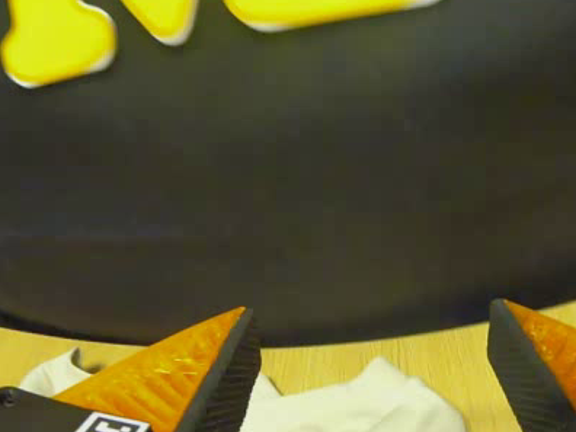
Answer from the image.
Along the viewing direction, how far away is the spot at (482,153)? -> about 0.318 metres
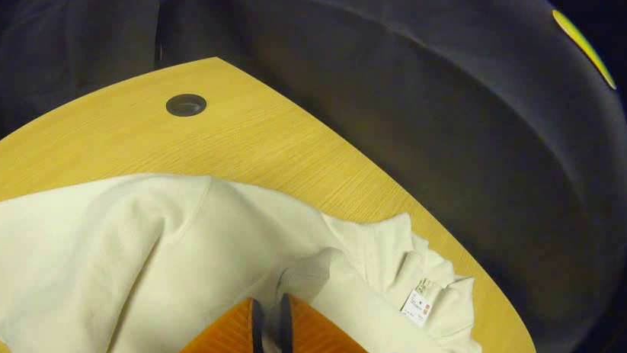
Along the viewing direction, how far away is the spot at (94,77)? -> about 0.367 metres
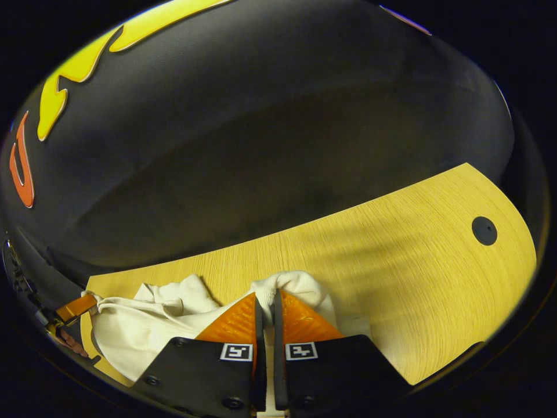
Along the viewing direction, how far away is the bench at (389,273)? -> about 0.168 metres
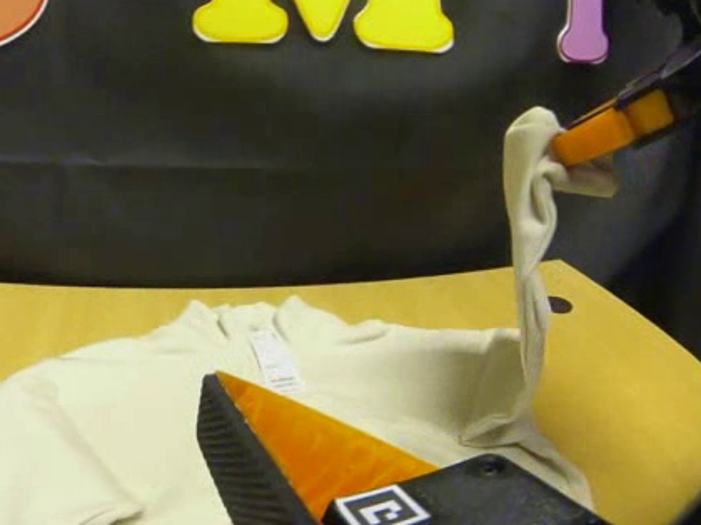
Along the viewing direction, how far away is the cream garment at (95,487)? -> about 0.318 metres
